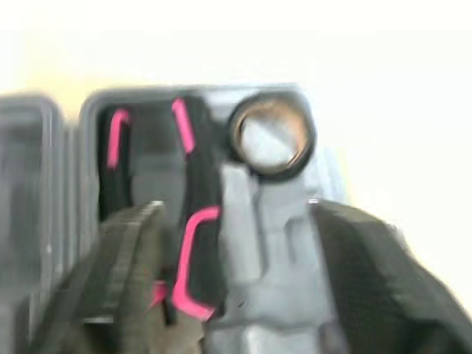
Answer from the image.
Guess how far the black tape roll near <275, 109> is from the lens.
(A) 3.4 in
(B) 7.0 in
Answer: (B)
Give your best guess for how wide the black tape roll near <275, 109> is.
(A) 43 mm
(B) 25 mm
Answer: (A)
